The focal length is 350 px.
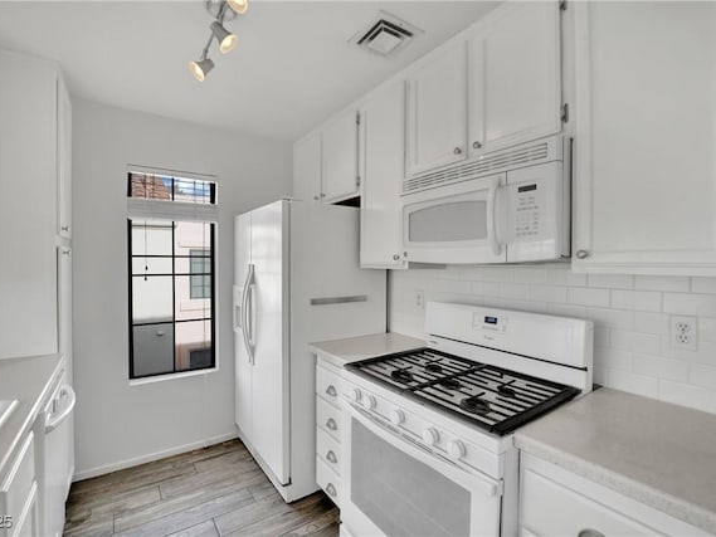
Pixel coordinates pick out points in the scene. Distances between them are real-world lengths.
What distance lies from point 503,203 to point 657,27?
653mm

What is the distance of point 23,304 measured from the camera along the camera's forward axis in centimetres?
168

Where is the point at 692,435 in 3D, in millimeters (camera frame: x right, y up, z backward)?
(1012, -508, -1115)

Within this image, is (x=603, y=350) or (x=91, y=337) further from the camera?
(x=91, y=337)

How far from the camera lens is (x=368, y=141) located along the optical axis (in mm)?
2208

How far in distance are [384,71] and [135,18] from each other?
4.01ft

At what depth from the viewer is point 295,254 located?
2095 millimetres

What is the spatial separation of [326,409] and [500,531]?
1142 millimetres

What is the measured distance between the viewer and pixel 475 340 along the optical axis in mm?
1829

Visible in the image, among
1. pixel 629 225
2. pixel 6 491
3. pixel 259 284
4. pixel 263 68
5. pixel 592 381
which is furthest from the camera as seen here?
pixel 259 284

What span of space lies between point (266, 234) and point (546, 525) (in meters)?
1.90

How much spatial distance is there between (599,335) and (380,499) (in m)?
1.18

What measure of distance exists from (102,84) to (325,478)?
2.72 meters

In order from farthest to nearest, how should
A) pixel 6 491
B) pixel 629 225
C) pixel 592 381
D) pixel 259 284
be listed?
pixel 259 284 → pixel 592 381 → pixel 629 225 → pixel 6 491

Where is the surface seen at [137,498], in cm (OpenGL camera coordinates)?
(-137, -143, -214)

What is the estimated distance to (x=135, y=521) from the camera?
1944 mm

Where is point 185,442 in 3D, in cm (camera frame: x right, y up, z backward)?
(-134, -135, -268)

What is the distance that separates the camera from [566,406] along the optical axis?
4.33ft

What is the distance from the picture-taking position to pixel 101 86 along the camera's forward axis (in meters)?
2.09

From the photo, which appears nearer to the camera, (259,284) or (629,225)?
(629,225)

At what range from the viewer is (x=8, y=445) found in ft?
3.06

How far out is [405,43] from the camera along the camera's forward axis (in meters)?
1.74

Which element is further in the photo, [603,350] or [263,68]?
[263,68]
